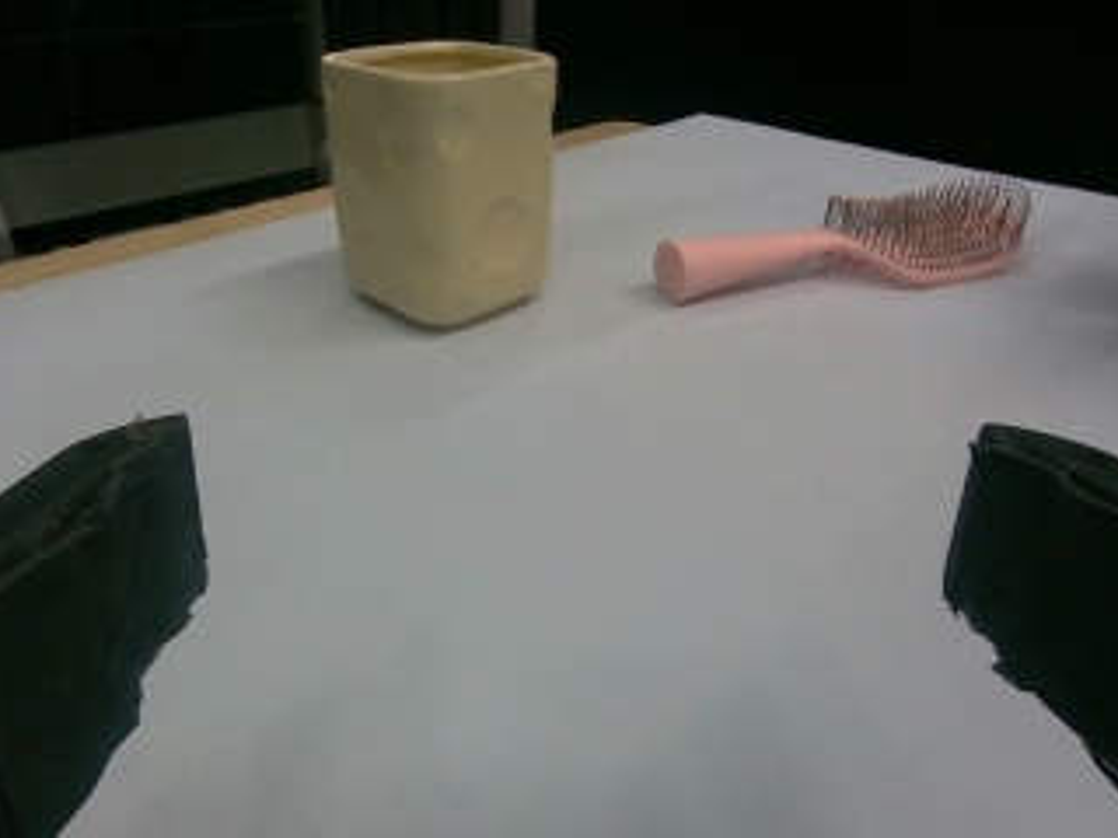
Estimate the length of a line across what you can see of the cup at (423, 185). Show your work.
Physical span ≈ 9.8 cm
Opposite edges: (333, 185), (550, 185)
Span in pixels = 550 - 333 = 217 px
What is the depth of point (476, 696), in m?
0.19
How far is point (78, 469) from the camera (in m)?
0.07
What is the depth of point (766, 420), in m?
0.29
